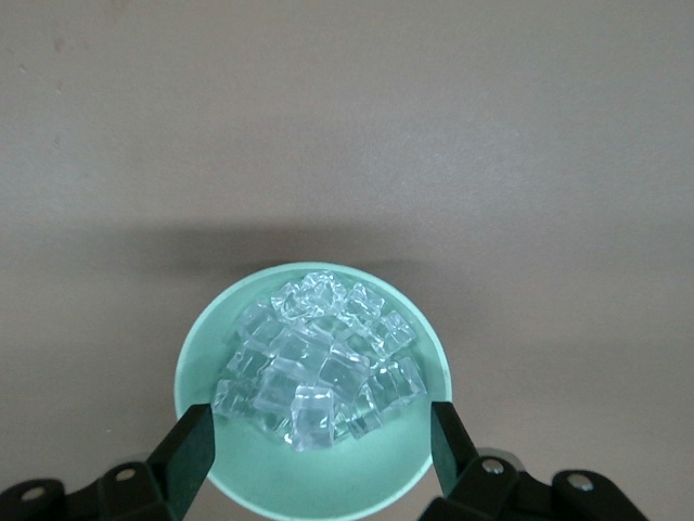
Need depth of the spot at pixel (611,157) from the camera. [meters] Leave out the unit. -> 0.235
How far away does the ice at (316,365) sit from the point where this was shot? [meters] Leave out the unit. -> 0.224
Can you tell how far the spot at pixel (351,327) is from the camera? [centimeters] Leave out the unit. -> 21.9
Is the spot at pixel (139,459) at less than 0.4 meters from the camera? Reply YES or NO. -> YES
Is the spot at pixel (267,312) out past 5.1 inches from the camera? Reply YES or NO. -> YES
